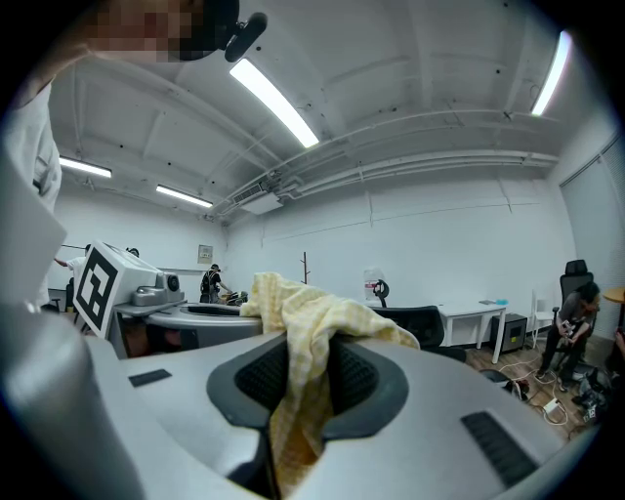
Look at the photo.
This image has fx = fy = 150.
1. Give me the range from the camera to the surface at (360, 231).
Its depth is about 2.43 meters.
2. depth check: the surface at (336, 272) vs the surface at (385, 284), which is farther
The surface at (336, 272) lies farther out.
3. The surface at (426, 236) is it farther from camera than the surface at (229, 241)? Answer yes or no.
no
